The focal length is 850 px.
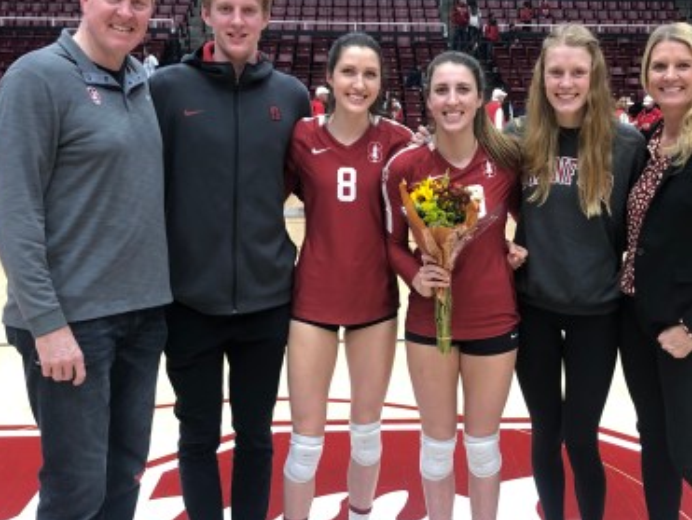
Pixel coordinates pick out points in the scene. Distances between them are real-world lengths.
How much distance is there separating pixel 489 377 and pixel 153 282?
830 millimetres

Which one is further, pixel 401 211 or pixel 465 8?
pixel 465 8

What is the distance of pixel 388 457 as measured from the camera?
10.1 ft

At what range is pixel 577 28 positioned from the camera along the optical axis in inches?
80.8

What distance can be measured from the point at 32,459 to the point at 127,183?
66.1 inches

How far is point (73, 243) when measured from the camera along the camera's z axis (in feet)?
5.87

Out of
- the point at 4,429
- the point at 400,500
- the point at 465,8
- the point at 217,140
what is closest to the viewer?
the point at 217,140

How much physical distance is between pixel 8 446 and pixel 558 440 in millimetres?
2082

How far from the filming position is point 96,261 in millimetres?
1807

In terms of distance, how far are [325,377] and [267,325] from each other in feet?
0.65

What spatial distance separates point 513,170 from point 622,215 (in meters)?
0.29

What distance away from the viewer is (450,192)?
1934 mm

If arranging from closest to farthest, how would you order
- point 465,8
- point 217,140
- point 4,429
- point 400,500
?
point 217,140
point 400,500
point 4,429
point 465,8

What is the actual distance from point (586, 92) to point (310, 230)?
0.76m

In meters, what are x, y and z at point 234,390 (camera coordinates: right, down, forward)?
(-0.28, 0.33, 2.16)

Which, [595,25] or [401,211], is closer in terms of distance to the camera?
[401,211]

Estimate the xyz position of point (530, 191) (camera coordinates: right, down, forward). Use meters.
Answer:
(0.46, -0.17, 2.09)

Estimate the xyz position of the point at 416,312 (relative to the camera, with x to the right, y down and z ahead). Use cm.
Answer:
(18, 13, 211)

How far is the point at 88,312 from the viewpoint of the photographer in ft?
5.91

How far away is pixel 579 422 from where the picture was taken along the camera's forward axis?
2.11m

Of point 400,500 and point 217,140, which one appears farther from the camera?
point 400,500

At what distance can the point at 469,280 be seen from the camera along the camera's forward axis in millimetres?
2064

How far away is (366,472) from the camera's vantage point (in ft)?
7.37
